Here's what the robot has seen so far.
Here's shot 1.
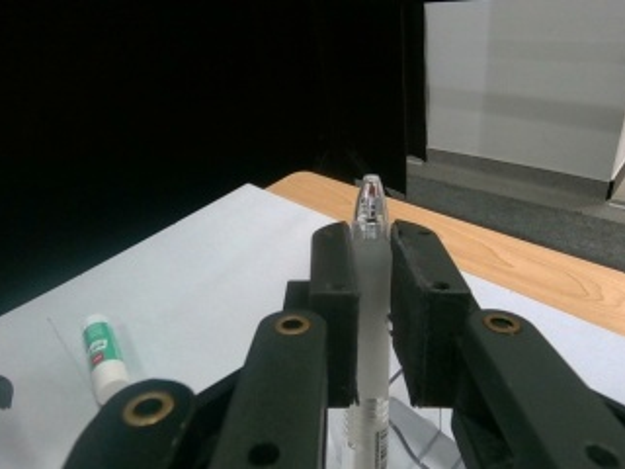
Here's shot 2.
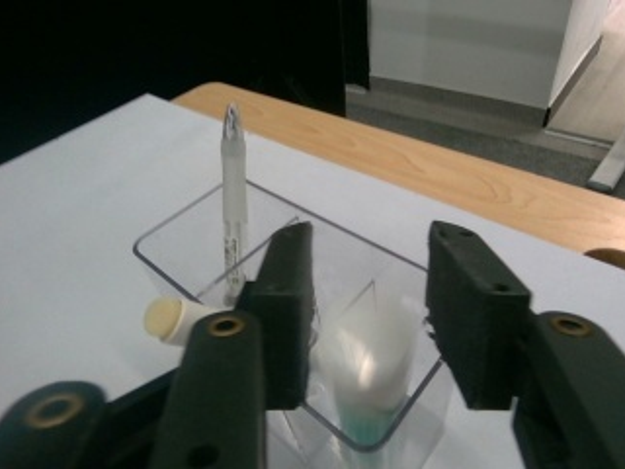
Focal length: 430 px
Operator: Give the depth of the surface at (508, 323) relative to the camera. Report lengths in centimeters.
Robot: 7.1 cm.
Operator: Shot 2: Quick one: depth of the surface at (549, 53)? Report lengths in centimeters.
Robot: 138.4 cm.
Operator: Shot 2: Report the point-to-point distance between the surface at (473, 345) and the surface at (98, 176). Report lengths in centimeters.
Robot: 43.0 cm.
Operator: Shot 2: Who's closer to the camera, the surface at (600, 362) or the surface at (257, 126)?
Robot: The surface at (600, 362).
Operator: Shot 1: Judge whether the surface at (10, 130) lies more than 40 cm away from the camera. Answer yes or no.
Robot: Yes.
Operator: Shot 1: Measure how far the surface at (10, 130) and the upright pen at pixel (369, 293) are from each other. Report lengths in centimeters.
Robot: 98.4 cm.
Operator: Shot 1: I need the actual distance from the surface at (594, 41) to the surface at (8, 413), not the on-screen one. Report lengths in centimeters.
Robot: 166.5 cm.
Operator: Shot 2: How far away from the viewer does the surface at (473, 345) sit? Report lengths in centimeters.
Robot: 7.6 cm.
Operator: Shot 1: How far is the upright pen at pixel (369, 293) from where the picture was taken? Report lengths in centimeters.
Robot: 9.4 cm.
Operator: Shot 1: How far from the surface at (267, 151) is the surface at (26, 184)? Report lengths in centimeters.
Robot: 64.7 cm.
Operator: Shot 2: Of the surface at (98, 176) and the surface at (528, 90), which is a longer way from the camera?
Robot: The surface at (528, 90).
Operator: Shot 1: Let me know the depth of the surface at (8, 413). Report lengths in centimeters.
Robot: 35.7 cm.
